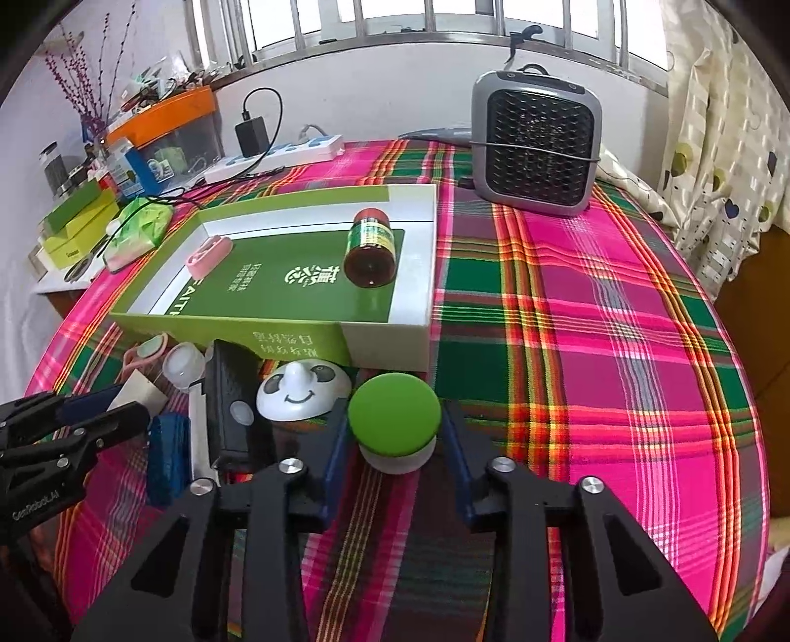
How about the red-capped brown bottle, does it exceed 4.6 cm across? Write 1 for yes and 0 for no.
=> 0
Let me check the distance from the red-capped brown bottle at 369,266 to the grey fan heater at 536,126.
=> Around 18.2 cm
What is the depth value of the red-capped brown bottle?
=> Around 17.9 cm
